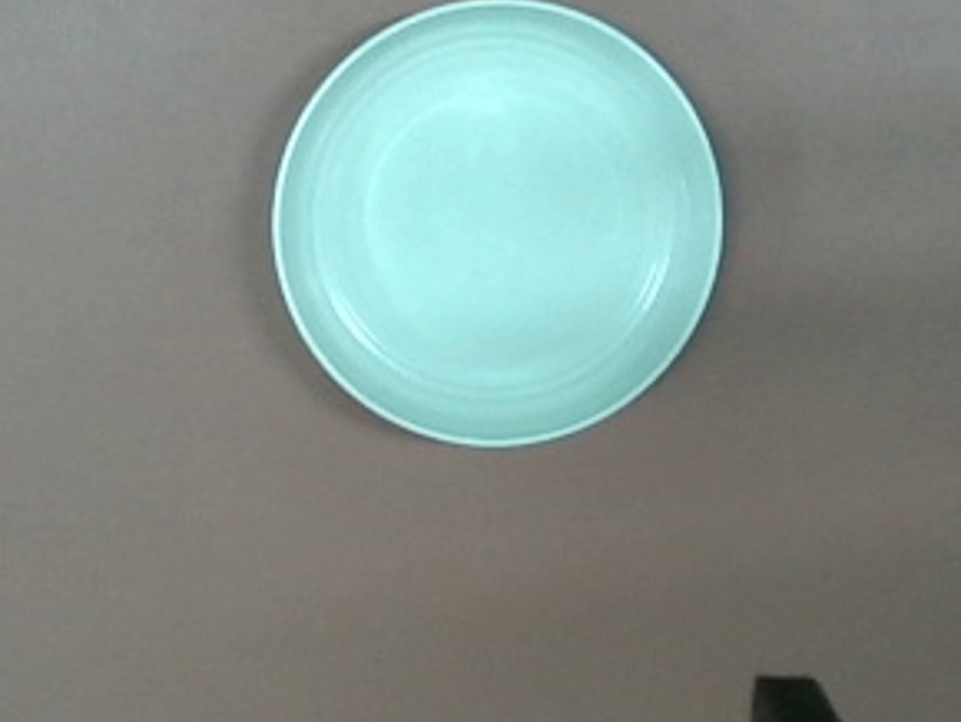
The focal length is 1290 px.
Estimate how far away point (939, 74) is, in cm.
52.1
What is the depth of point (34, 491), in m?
0.552
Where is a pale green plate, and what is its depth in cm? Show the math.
Pixel: (498, 206)
Opposite edges: (273, 223), (720, 223)
Apparent span = 720 - 273 = 447 px
Physical span: about 18.0 cm
Depth = focal length * physical span / apparent span = 1290 * 18.0 / 447 = 51.9 cm
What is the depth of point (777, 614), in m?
0.560
